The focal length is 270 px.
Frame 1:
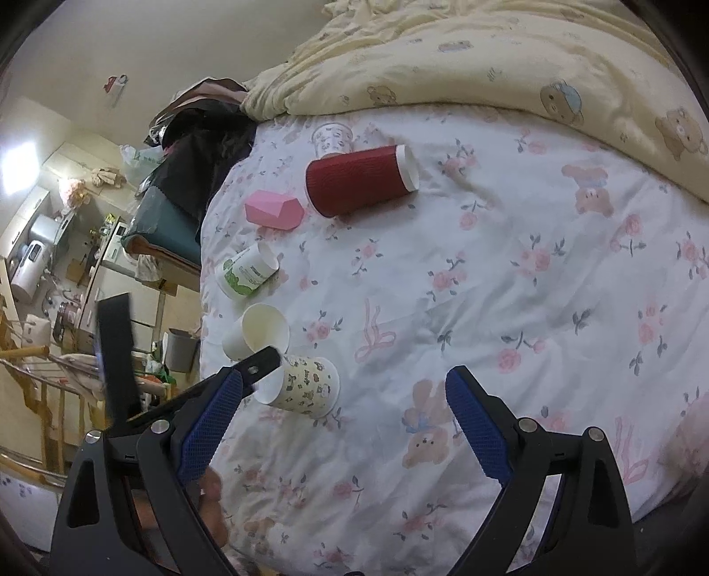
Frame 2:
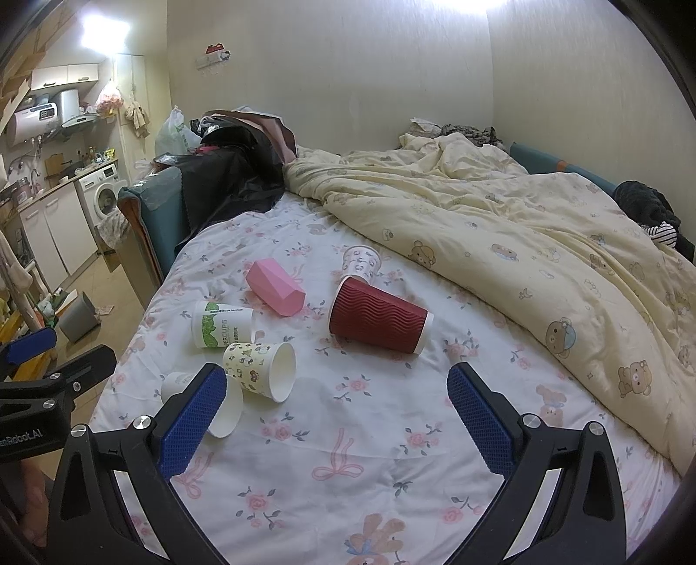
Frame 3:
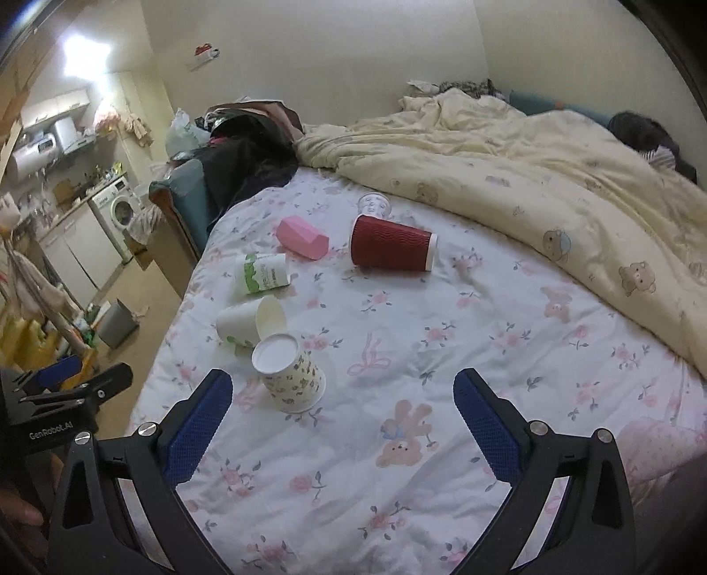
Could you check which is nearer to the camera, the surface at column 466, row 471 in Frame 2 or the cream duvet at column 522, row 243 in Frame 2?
surface at column 466, row 471 in Frame 2

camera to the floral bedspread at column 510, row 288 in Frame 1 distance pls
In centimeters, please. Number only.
20.7

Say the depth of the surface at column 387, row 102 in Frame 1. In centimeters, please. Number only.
37.2

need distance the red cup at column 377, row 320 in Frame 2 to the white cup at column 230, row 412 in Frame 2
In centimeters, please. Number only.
21.3

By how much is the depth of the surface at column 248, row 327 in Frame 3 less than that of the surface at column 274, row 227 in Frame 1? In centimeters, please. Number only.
12.4

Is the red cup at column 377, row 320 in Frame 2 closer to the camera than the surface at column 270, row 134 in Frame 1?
yes

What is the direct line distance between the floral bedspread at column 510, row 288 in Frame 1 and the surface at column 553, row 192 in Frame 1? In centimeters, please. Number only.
11.0

